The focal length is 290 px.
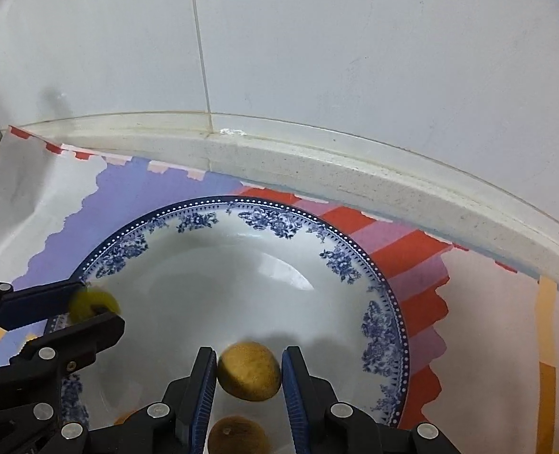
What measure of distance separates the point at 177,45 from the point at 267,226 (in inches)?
6.43

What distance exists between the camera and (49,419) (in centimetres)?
5.2

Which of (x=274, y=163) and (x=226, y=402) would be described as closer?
(x=226, y=402)

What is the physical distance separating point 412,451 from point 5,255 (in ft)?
1.147

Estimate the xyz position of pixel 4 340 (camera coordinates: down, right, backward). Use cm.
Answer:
(7.6, -20.8, -13.5)

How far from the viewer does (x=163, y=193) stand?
0.235m

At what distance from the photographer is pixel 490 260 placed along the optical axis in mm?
189

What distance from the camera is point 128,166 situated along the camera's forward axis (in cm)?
26.0

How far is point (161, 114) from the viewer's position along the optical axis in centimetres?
24.6

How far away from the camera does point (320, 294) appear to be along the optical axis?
0.171 meters

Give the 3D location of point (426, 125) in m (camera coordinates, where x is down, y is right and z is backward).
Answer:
(-0.073, 0.100, -0.175)

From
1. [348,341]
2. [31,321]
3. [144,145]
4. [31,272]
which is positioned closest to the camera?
[31,321]

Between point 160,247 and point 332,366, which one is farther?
point 160,247

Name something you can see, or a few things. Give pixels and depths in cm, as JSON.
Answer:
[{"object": "brown fruit", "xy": [239, 445], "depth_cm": 9.5}, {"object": "brownish-yellow round fruit", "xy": [250, 371], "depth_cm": 10.3}, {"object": "blue-patterned white plate", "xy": [383, 330], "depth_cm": 14.8}]

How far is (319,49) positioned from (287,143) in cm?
8.1

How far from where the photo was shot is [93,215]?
0.753 ft

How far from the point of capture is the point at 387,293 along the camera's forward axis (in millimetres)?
164

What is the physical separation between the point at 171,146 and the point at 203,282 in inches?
5.54
